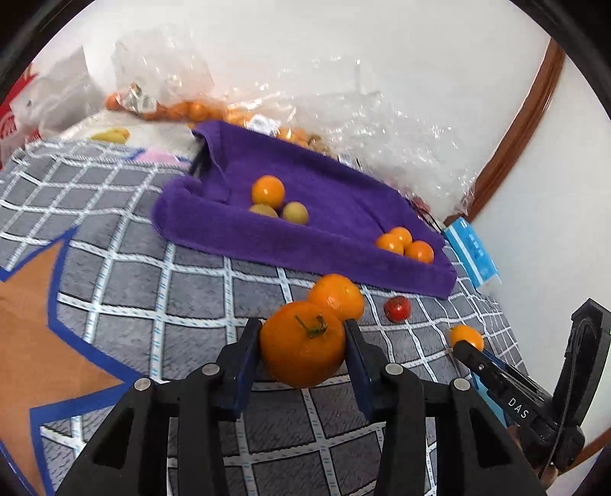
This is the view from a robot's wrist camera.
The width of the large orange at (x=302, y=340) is 0.04 m.
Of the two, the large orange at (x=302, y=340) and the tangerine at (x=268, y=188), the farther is the tangerine.
